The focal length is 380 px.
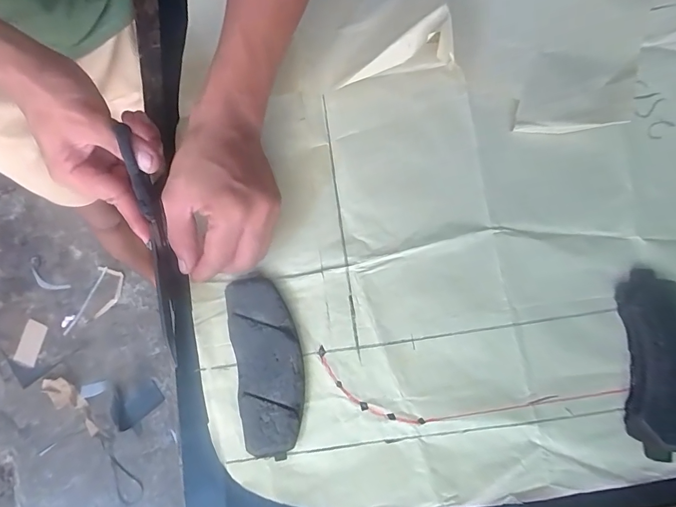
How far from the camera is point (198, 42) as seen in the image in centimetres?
38.6

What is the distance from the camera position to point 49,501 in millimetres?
1053

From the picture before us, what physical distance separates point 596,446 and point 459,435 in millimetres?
108

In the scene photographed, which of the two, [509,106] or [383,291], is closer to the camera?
[383,291]

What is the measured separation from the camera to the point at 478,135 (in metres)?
0.377

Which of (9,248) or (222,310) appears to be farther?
(9,248)

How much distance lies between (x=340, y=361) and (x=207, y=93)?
240 millimetres

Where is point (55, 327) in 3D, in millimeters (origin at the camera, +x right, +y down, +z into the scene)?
(-911, 240, 1153)

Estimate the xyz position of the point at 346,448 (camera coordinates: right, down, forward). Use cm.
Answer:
(0.6, 15.9, 31.4)

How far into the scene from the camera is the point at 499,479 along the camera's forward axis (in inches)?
12.50

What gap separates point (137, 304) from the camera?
3.906 ft

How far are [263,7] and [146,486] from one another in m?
1.275

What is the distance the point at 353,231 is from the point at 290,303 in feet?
0.281

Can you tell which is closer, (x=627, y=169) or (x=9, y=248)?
(x=627, y=169)

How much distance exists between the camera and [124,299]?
1.190 meters

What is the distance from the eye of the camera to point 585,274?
35.1 cm

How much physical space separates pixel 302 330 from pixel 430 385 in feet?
0.378

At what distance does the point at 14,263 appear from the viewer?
3.962ft

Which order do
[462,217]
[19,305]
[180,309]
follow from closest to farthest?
[180,309]
[462,217]
[19,305]

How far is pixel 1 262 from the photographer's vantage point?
1.209 m

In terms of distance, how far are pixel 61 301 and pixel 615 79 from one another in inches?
56.88

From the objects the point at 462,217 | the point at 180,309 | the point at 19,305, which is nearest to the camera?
the point at 180,309

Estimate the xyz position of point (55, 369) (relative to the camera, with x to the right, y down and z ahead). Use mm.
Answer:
(-887, 364, 1124)
